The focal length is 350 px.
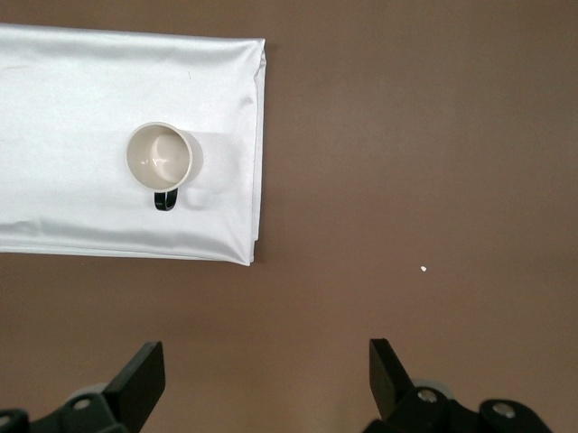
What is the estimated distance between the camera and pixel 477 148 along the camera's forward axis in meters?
0.556

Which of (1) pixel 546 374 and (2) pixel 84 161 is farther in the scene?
(1) pixel 546 374

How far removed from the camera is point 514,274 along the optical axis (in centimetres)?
58.9

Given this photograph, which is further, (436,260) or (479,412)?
(436,260)

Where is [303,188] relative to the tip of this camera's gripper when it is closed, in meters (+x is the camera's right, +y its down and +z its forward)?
(0.032, -0.107, 0.402)

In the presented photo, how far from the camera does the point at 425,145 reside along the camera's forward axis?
21.84 inches

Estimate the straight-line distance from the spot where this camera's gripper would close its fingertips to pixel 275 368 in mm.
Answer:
498

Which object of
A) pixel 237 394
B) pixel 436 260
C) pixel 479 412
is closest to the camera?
pixel 479 412

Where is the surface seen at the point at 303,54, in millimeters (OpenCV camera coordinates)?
(20, -250, 532)

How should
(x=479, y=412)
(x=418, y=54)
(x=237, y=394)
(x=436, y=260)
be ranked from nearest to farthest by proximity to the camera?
(x=479, y=412), (x=418, y=54), (x=436, y=260), (x=237, y=394)

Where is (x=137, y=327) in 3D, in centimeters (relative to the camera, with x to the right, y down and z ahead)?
(-26.6, 19.0, 60.3)

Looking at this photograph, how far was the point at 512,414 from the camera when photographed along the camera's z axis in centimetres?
9.2

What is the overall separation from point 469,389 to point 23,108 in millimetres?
887

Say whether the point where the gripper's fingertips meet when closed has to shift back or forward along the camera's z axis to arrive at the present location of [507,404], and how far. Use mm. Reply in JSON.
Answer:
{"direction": "back", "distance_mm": 67}

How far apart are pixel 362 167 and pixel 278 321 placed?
29.6 cm

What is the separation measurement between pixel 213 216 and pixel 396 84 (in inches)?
13.98

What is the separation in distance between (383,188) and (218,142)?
10.77 inches

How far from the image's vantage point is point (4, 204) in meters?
0.563

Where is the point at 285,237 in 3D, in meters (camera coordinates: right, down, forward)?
(-0.009, 0.033, 0.578)

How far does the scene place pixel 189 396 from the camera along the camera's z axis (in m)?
0.626

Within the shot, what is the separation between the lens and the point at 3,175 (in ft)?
1.829

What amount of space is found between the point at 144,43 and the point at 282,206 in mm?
324

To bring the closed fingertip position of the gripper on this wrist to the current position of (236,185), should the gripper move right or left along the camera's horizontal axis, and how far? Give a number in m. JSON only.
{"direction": "left", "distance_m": 0.077}

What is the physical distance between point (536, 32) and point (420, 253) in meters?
0.381

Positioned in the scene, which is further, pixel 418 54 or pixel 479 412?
pixel 418 54

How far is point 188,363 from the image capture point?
24.22 inches

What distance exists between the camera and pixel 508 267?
0.587 metres
